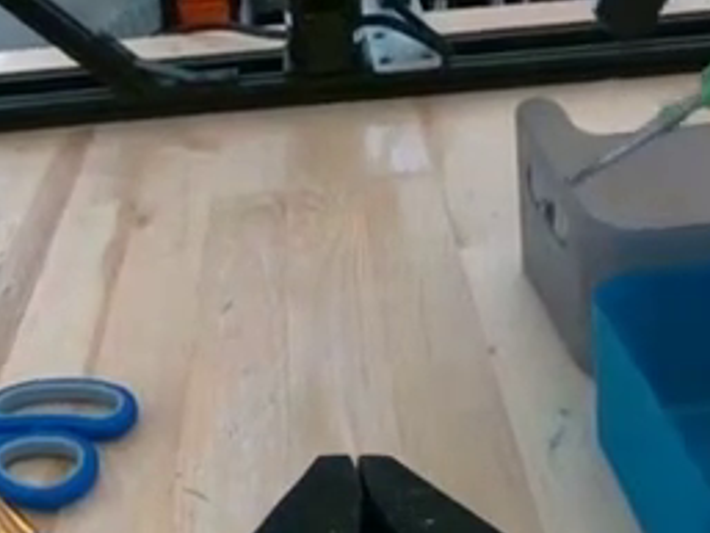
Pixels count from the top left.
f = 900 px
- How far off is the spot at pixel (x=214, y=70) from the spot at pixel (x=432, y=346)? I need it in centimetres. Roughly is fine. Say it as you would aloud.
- Thirty-six centimetres
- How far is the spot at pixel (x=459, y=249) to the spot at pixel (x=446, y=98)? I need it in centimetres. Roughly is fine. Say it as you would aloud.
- Twenty-one centimetres
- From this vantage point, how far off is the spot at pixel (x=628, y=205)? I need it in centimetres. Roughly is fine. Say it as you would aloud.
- Forty-eight centimetres
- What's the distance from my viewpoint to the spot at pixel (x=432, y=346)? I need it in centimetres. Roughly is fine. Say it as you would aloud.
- Forty-three centimetres
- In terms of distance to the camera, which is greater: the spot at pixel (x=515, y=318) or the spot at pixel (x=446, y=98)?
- The spot at pixel (x=446, y=98)
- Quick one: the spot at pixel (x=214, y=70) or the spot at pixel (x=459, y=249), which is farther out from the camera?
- The spot at pixel (x=214, y=70)
